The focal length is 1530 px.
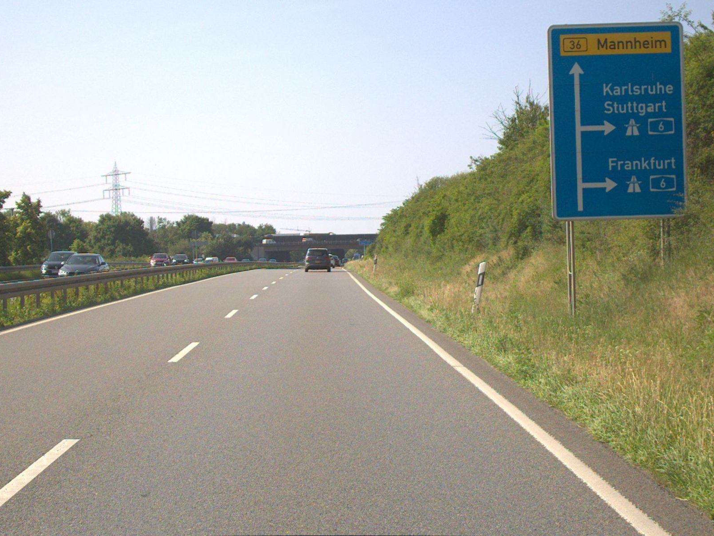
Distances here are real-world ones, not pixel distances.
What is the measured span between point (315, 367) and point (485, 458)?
26.6 feet

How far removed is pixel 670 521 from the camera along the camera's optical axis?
335 inches

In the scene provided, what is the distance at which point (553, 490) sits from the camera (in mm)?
9401

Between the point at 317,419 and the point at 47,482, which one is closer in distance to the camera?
the point at 47,482

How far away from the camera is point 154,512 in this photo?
8644 mm

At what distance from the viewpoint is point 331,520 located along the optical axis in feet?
27.3

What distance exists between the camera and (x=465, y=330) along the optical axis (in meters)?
24.4

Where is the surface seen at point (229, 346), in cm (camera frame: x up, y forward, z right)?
(-115, 2255, -189)

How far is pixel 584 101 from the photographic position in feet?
93.2

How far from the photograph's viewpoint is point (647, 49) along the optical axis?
1120 inches

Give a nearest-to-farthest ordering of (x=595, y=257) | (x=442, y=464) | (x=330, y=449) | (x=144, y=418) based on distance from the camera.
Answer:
(x=442, y=464), (x=330, y=449), (x=144, y=418), (x=595, y=257)

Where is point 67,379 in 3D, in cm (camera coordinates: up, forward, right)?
(-124, 1703, -323)

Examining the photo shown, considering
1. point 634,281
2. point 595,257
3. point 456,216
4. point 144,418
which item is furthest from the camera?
point 456,216

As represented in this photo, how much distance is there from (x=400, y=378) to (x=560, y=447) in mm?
5796

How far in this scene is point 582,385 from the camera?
14.1m

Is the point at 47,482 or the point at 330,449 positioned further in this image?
the point at 330,449

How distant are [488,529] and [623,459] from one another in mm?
2825

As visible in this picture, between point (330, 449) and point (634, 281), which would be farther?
point (634, 281)

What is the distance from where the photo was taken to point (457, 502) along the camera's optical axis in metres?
9.07

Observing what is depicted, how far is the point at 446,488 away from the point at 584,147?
19.6 m

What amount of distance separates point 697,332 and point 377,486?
12.6 metres

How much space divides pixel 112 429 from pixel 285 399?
2.64 m

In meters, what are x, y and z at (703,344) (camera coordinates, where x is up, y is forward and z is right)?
(-1.00, 20.35, 4.58)
